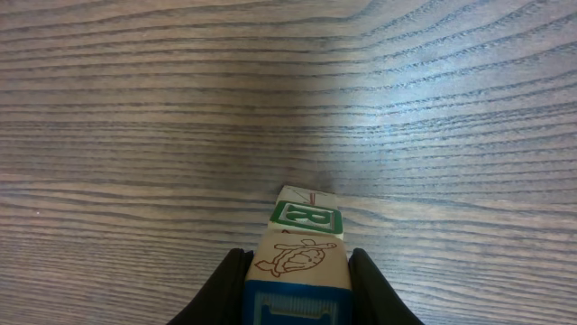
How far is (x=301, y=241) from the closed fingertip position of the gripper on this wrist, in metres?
0.010

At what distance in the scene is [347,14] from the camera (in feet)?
0.504

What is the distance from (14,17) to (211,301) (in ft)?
0.733

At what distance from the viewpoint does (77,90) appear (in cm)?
18.0

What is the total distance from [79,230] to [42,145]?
0.061m

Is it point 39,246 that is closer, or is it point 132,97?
point 132,97

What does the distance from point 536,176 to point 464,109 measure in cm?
5.3

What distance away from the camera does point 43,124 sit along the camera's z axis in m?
0.187

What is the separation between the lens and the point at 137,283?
19.8cm

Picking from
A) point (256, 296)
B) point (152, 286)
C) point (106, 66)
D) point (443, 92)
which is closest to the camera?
point (256, 296)

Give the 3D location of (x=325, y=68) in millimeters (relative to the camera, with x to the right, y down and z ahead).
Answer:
(19, -52, 159)

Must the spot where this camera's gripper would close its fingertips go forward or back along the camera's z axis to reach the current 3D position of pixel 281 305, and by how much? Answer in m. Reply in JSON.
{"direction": "back", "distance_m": 0.017}

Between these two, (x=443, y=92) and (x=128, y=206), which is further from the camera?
(x=128, y=206)

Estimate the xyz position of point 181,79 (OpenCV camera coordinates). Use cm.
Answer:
(-6.3, -4.9, 17.1)

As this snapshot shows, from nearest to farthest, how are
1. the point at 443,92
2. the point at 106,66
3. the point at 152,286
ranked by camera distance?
the point at 443,92 → the point at 106,66 → the point at 152,286

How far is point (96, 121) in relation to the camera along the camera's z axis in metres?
0.182

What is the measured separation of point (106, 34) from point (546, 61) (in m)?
0.240

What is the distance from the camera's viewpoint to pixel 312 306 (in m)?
0.077

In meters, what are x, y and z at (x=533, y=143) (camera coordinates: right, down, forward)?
(0.128, -0.010, 0.152)

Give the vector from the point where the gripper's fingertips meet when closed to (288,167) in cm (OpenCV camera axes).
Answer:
(0.0, -3.1, 7.6)

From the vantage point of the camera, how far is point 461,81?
0.499 ft

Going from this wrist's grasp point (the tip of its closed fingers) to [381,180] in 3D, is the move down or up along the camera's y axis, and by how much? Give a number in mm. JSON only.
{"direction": "up", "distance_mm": 24}

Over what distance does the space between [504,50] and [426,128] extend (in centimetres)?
5.3

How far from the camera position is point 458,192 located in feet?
0.530

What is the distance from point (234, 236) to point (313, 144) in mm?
75

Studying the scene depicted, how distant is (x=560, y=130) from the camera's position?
0.150 meters

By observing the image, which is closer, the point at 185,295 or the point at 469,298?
the point at 469,298
